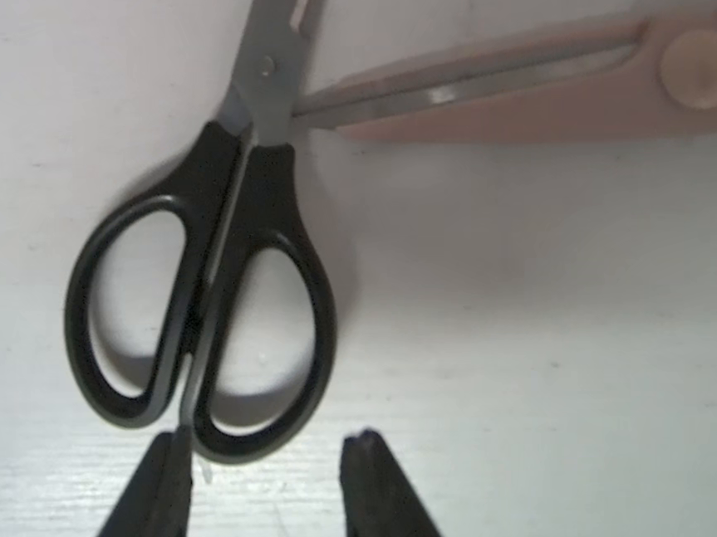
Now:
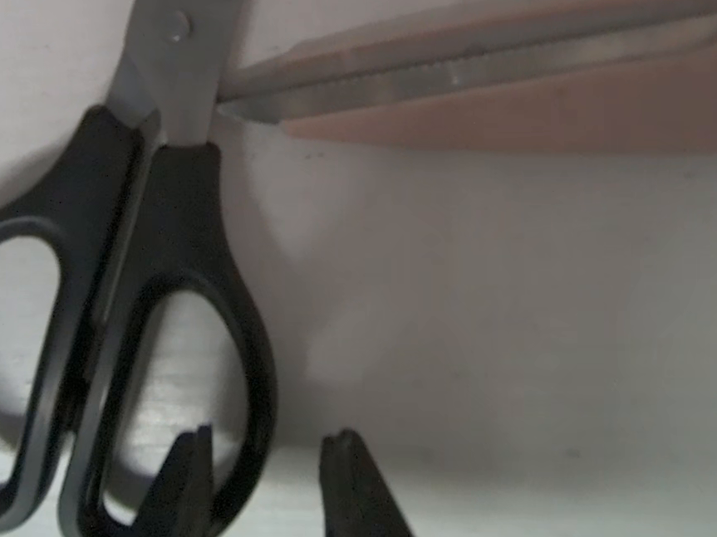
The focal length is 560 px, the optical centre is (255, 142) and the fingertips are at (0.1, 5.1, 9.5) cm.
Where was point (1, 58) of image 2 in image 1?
[142, 92]
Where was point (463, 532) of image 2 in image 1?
[479, 431]
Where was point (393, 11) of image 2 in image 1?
[409, 53]
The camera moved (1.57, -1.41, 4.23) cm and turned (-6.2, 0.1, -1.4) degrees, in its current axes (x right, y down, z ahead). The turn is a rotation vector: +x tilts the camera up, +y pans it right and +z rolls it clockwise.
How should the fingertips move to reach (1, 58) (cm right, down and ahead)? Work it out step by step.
Same point in image 1: (142, 92)
Lens distortion: small
Without the rotation = (142, 92) rotated by (6.2, -0.1, 1.4) degrees = (141, 27)
Disparity in x = 141 - 1 = 140 px
Pixels from centre = 141 - 255 = -114 px
Depth = (focal length * move right - pixels from centre * move ahead) / disparity = (560 * 1.57 - (-114) * 4.23) / 140 = (879.2 - (-482.22)) / 140 = 1361.42 / 140 = 9.7 cm
Right of the camera = (x - centre x) * depth / focal length = (1 - 255) * 9.7 / 560 = -4.4 cm
Down from the camera = (y - centre y) * depth / focal length = (58 - 142) * 9.7 / 560 = -1.5 cm
From the fingertips = (right, down, depth) - fingertips = (-4.4, -1.5, 9.7) - (0.1, 5.1, 9.5) = (-4.5, -6.6, 0.2) cm
Between the fingers? no
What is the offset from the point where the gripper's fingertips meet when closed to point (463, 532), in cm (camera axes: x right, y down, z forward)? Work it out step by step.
Same point in image 1: (479, 431)
Lens distortion: small
Without the rotation = (479, 431) rotated by (6.2, -0.1, 1.4) degrees = (461, 363)
Disparity in y = 363 - 532 = -169 px
Pixels from centre = 363 - 142 = 221 px
Depth = (focal length * move down - pixels from centre * move ahead) / disparity = (560 * (-1.41) - 221 * 4.23) / (-169) = (-789.6 - 934.83) / (-169) = -1724.43 / (-169) = 10.2 cm
Right of the camera ≈ 3.8 cm
Down from the camera ≈ 6.6 cm
From the fingertips = (right, down, depth) - fingertips = (3.8, 6.6, 10.2) - (0.1, 5.1, 9.5) = (3.7, 1.5, 0.7) cm
Between the fingers? maybe
